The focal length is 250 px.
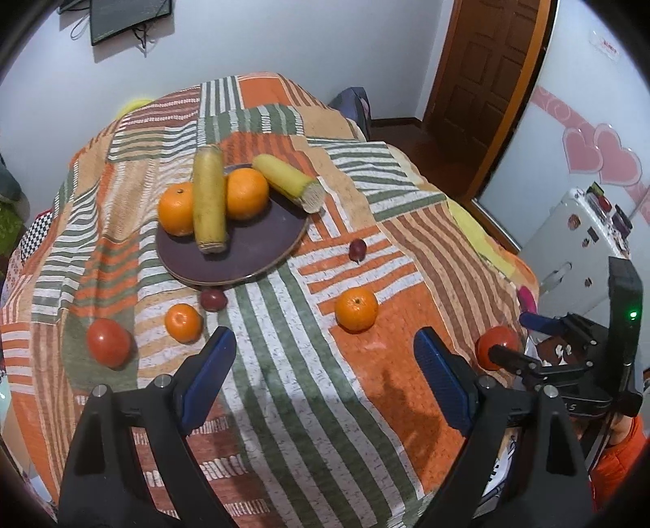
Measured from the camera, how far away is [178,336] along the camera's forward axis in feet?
0.602

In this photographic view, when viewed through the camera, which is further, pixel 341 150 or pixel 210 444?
pixel 341 150

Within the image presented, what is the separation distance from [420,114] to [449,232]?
2117 millimetres

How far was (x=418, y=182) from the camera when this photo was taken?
0.403 meters

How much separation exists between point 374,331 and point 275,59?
144.5cm

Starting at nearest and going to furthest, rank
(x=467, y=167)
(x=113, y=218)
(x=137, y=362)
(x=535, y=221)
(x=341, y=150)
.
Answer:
(x=137, y=362)
(x=113, y=218)
(x=341, y=150)
(x=535, y=221)
(x=467, y=167)

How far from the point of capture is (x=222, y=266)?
248 millimetres

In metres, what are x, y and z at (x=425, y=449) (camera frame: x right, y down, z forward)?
(0.076, 0.143, 0.139)

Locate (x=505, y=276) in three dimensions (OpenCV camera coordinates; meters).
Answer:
(0.244, 0.020, 0.277)

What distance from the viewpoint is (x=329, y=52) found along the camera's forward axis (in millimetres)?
1107

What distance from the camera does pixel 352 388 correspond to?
0.178 m

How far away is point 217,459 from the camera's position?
5.08 inches

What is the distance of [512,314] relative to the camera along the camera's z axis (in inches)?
9.71

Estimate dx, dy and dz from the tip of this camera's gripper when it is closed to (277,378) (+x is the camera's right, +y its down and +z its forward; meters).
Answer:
(-0.039, 0.058, 0.050)

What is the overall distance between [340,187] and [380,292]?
0.494ft

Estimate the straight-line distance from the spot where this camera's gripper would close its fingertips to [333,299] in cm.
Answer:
10.0

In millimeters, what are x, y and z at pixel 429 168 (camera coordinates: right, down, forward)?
(715, -647, 1535)

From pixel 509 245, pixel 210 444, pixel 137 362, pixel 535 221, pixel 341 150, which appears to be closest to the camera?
pixel 210 444

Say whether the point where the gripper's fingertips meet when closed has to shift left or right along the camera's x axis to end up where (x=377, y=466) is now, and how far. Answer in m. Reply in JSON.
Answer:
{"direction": "right", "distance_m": 0.036}

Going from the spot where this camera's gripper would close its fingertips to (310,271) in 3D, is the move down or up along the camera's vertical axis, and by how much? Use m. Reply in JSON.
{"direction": "up", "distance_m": 0.025}

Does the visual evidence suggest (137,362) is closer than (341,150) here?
Yes

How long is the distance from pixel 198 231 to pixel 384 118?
2.024 metres

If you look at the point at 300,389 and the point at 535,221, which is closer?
the point at 300,389

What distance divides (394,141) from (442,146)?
18.99 inches

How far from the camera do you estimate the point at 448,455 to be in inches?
5.35

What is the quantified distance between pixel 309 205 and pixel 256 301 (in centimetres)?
11.4

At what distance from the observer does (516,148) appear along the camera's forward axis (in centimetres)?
84.2
